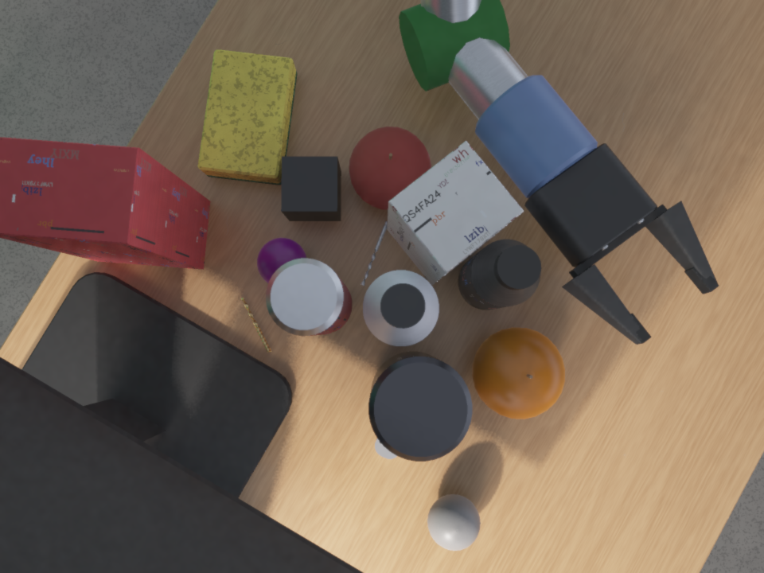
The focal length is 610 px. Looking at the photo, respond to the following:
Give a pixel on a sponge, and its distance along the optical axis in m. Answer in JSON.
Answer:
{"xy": [247, 117], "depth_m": 0.527}

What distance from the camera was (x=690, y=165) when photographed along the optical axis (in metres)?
0.553

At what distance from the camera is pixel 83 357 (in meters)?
0.531

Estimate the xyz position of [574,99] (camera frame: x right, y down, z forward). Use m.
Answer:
(0.176, -0.171, 0.558)

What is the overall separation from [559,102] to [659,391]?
0.270 metres

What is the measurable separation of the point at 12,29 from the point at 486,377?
1316 mm

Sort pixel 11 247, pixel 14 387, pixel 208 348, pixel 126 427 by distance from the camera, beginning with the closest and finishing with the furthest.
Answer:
pixel 14 387
pixel 126 427
pixel 208 348
pixel 11 247

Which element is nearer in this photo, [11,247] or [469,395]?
[469,395]

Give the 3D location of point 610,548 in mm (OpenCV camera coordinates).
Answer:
(199, 228, 530)

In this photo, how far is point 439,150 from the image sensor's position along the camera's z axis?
0.554 m

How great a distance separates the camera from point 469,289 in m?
0.486

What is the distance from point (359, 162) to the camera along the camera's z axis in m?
0.497

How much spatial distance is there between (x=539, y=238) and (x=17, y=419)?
1.387ft

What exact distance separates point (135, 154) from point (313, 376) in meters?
0.243

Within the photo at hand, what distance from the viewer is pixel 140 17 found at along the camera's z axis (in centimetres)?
127.7

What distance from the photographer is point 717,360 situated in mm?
541

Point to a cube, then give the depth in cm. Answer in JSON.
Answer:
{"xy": [311, 188], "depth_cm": 50.5}

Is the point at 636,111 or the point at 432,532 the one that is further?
the point at 636,111

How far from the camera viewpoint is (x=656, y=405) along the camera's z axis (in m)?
0.538
